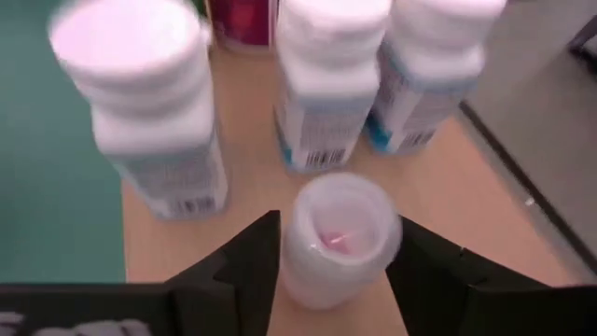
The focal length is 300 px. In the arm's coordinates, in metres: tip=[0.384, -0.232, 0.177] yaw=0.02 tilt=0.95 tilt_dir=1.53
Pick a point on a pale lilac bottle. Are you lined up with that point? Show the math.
Pale lilac bottle: pixel (337, 224)
Where the gripper would land if lowered straight down: (328, 220)
Error right in the picture ~ 0.000 m
Error up in the picture ~ -0.008 m
Picture right, in the arm's axes = (cos(yaw), sin(yaw)) = (cos(0.02), sin(0.02)) = (1.000, 0.020)
Picture up, in the arm's axes = (-sin(yaw), cos(yaw)) = (-0.020, 1.000)
Move = error right * picture right + error up * picture up = 0.000 * (1.000, 0.020) + (-0.008) * (-0.020, 1.000) = (0.000, -0.008) m
Goal = tip + move = (0.384, -0.232) + (0.000, -0.008) = (0.384, -0.240) m
Distance to move = sqrt(0.000**2 + (-0.008)**2) = 0.008 m
Lined up (within 0.02 m)? 0.008 < 0.02, so yes
